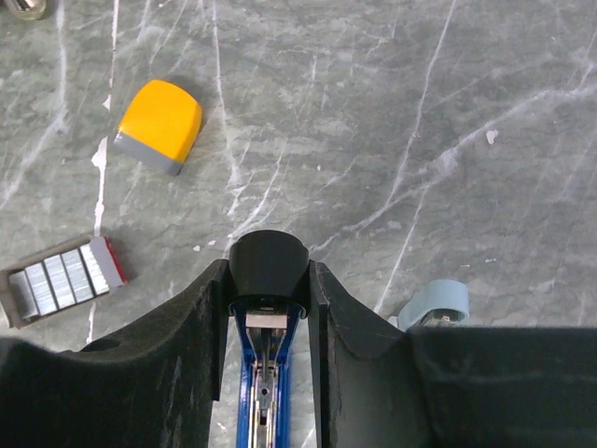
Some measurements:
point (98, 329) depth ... 10.7 inches
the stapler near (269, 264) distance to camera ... 5.3 inches
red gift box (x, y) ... not found
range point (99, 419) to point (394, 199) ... 9.4 inches
